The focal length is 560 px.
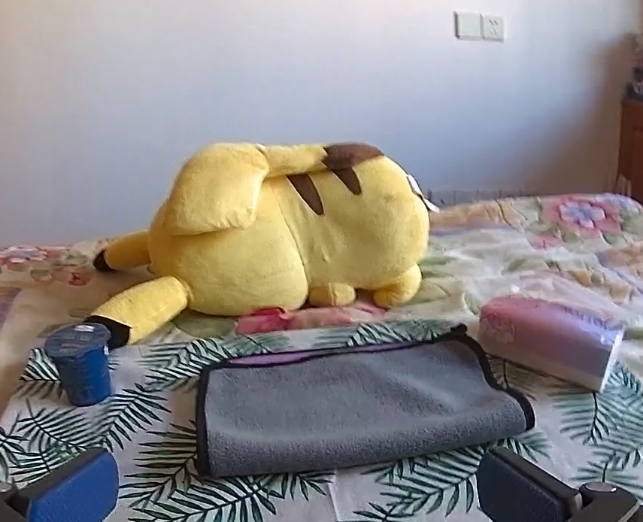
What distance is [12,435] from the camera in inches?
18.14

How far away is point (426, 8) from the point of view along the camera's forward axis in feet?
5.318

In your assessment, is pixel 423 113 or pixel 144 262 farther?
pixel 423 113

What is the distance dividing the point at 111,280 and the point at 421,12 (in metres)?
1.298

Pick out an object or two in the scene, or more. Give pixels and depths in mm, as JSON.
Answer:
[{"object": "blue cup", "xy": [82, 362], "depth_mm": 496}, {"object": "yellow plush toy", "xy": [296, 245], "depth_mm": 738}, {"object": "pink tissue pack", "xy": [552, 343], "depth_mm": 548}, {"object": "grey towel", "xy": [356, 407], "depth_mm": 502}]

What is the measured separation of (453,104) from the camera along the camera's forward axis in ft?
5.717

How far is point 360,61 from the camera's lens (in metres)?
1.663

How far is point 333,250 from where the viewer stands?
74.7 cm

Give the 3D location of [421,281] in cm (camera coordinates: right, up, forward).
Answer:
(15.0, -3.0, 83.5)

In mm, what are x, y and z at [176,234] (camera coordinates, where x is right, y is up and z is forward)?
(-182, 36, 692)

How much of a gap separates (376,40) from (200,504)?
1547 mm

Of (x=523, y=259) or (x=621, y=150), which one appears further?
(x=621, y=150)

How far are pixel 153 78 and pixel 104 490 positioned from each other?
1660 mm

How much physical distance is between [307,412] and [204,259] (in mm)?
279

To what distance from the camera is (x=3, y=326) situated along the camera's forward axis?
67.3 centimetres

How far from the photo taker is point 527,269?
2.871 ft

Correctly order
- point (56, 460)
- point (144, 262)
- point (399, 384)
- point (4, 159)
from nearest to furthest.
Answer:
point (56, 460)
point (399, 384)
point (144, 262)
point (4, 159)

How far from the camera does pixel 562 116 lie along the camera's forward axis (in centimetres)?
179.3
